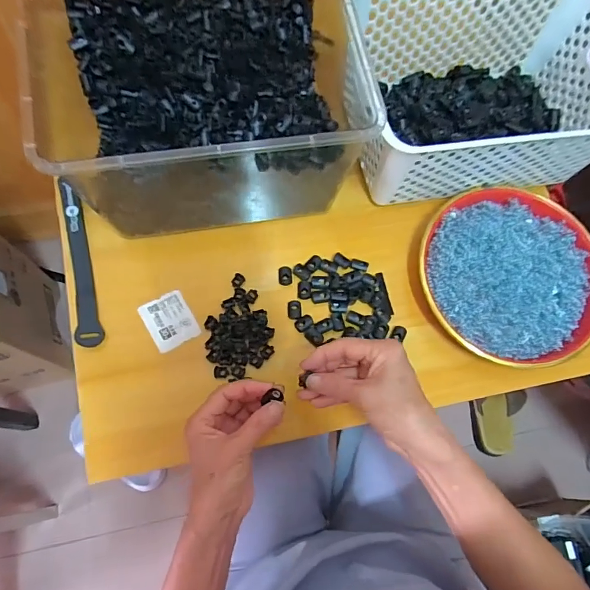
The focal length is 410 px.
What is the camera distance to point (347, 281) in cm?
47.7

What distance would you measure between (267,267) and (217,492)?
0.257 meters

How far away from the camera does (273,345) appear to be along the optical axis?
17.61 inches

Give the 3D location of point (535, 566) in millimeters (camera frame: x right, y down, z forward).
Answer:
(182, 204, 274)

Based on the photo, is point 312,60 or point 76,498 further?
point 76,498

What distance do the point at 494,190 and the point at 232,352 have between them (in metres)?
0.370

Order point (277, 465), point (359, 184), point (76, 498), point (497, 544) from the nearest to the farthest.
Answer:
1. point (497, 544)
2. point (277, 465)
3. point (359, 184)
4. point (76, 498)

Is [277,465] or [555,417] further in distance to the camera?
[555,417]

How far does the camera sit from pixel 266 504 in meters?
0.438

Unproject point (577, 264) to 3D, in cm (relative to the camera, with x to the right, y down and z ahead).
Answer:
(33.0, -3.1, 48.3)

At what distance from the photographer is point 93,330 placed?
43.8cm

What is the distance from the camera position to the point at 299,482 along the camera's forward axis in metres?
0.455

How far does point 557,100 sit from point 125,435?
2.209ft

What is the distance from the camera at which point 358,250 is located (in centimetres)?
49.7

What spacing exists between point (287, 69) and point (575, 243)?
395 mm

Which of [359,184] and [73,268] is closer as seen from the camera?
[73,268]

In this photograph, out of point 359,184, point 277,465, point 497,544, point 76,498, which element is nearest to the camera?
point 497,544

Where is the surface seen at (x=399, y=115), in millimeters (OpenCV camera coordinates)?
(129, -213, 546)

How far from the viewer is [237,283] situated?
1.540ft

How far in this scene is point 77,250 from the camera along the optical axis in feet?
1.547

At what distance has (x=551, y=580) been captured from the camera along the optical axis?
0.270 metres

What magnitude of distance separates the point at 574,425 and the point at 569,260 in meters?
0.671

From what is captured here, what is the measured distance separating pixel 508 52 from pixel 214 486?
25.32 inches
